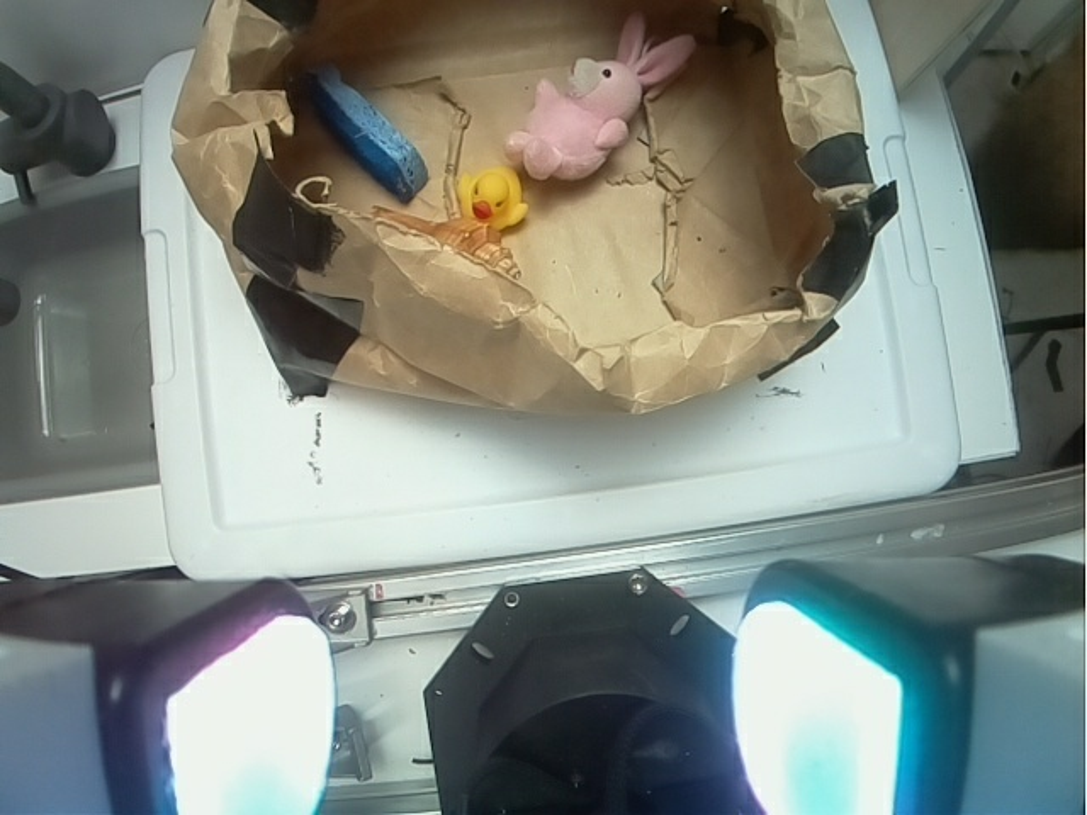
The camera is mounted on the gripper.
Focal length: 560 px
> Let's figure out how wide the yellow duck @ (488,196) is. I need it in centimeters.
3.0
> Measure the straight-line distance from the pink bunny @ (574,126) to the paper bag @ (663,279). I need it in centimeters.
8.5
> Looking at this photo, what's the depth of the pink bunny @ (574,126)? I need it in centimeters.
26.2
